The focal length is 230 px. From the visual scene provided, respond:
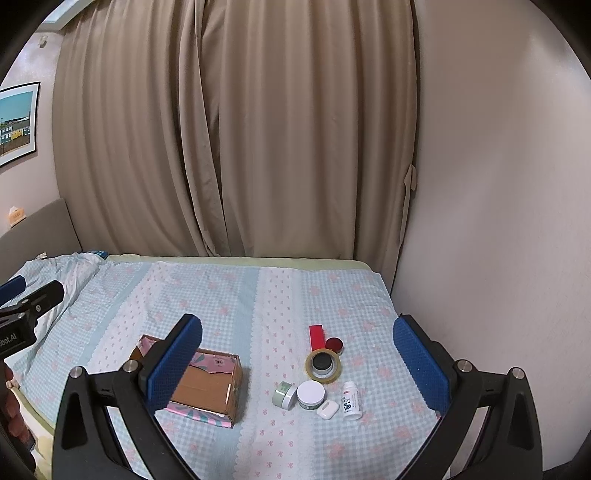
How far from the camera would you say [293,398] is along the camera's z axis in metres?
0.48

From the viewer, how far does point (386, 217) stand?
1.04m

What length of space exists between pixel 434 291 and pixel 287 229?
0.69 meters

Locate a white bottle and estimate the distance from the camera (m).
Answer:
[352, 400], 0.465 m

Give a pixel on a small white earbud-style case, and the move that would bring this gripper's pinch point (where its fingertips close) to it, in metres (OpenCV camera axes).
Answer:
(327, 409), offset (0.079, 0.361, 0.342)

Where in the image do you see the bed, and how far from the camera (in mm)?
(221, 295), 853 mm

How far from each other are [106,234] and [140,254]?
0.999 feet

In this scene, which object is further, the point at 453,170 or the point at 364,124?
the point at 364,124

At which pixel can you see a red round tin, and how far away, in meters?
[335,344], 0.626 meters

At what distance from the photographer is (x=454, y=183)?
2.014ft

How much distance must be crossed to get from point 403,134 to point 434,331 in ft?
2.69

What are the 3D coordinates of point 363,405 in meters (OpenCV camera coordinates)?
(0.177, 0.402, 0.477)

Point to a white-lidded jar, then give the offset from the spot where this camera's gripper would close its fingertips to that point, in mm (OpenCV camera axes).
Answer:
(311, 393), offset (37, 313, 354)

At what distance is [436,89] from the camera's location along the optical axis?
23.28 inches

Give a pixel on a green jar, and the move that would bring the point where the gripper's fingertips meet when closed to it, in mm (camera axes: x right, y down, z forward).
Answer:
(284, 393), offset (-29, 306, 345)

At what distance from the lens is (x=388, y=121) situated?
2.658 feet

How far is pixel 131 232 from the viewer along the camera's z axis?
106.3 centimetres

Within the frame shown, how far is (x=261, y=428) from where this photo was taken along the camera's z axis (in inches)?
16.88

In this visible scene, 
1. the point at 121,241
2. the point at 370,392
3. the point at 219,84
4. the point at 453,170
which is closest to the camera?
the point at 370,392

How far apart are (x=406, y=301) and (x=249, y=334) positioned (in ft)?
2.37

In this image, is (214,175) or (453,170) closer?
(453,170)

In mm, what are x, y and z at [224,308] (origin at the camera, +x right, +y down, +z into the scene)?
(-264, 206, 793)

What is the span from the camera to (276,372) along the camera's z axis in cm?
58.3
